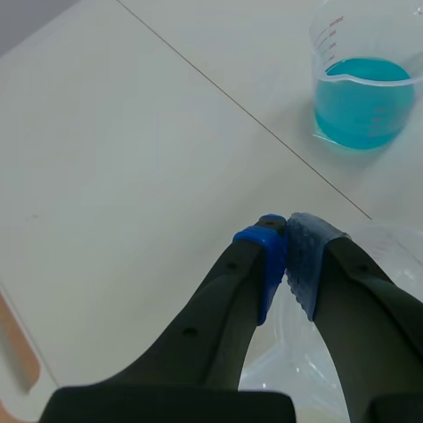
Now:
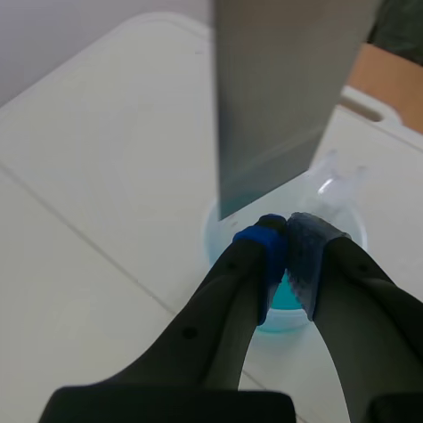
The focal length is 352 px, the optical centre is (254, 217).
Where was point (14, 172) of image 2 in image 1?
[137, 14]
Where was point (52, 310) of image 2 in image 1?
[164, 121]
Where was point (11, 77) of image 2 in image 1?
out of view
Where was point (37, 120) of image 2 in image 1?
out of view
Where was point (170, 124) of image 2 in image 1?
out of view
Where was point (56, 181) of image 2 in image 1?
[172, 23]
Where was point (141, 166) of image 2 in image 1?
[246, 13]
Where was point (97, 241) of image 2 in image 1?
[204, 72]
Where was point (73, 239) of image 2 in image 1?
[184, 70]
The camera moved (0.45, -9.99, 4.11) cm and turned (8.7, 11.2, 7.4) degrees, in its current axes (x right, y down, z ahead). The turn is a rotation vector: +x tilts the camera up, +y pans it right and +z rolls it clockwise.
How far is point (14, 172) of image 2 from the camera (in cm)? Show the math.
Same point in image 1: (137, 14)
Lens distortion: small
Corrected for the turn = (137, 14) rotated by (-8.7, -11.2, -7.4) degrees = (43, 86)
Parallax in y = 86 - 172 = -86 px
Pixels from centre = 86 - 217 = -131 px
Depth = (focal length · move down - pixels from centre · move ahead) / parallax = (352 · (-9.99) - (-131) · 4.11) / (-86) = (-3516.48 - (-538.41)) / (-86) = -2978.07 / (-86) = 34.6 cm
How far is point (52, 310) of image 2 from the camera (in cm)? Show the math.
Same point in image 1: (164, 121)
Lens distortion: small
Corrected for the turn = (164, 121) rotated by (-8.7, -11.2, -7.4) degrees = (81, 189)
Parallax in y = 189 - 310 = -121 px
Pixels from centre = 189 - 217 = -28 px
Depth = (focal length · move down - pixels from centre · move ahead) / parallax = (352 · (-9.99) - (-28) · 4.11) / (-121) = (-3516.48 - (-115.08)) / (-121) = -3401.4 / (-121) = 28.1 cm
